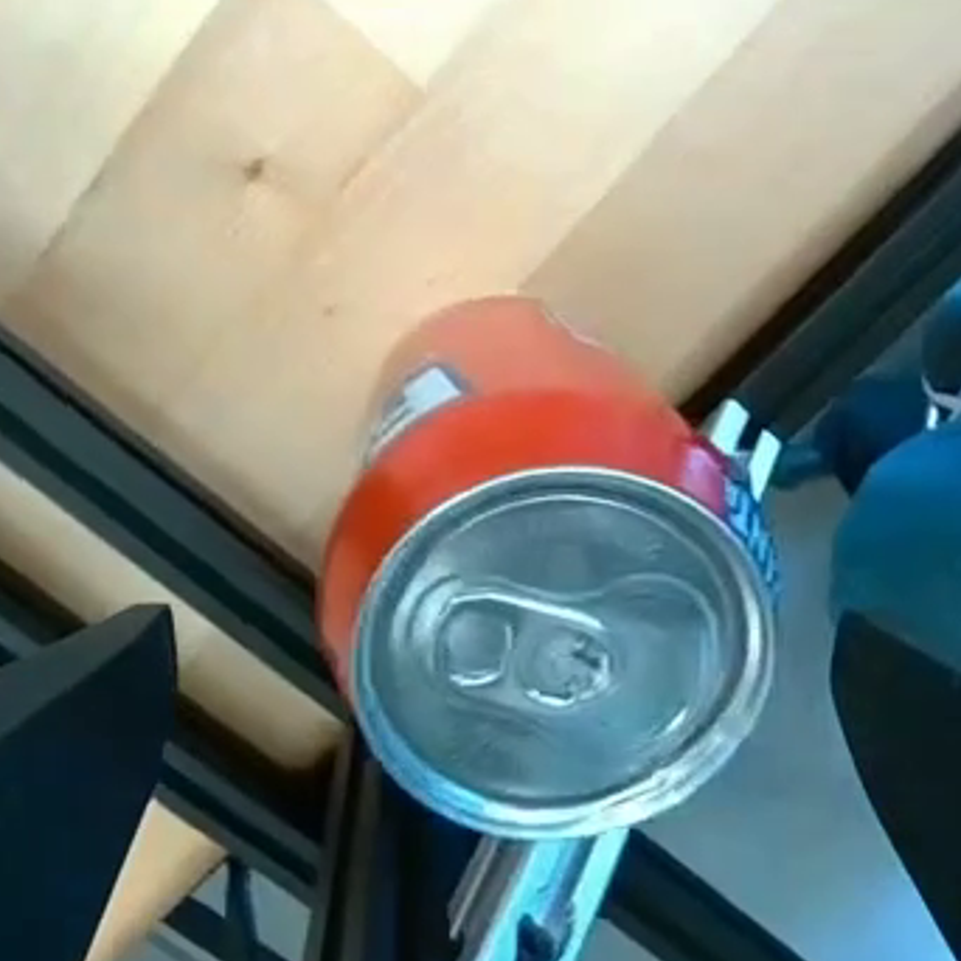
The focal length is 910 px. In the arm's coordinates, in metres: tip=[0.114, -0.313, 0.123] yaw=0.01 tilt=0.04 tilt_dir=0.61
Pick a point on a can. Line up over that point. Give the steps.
Can: pixel (546, 574)
Where the gripper would land: (469, 630)
Error right in the image ≈ 0.009 m
Error up in the image ≈ 0.007 m
Image right, in the arm's axes = (cos(yaw), sin(yaw)) = (cos(0.01), sin(0.01)) = (1.000, 0.010)
Image up, in the arm's axes = (-sin(yaw), cos(yaw)) = (-0.010, 1.000)
Move = error right * image right + error up * image up = 0.009 * (1.000, 0.010) + 0.007 * (-0.010, 1.000) = (0.009, 0.007) m
Goal = tip + move = (0.114, -0.313) + (0.009, 0.007) = (0.123, -0.306) m
Length of the move = sqrt(0.009^2 + 0.007^2) = 0.011 m
Already lined up (within 0.02 m)? 0.011 < 0.02, so yes
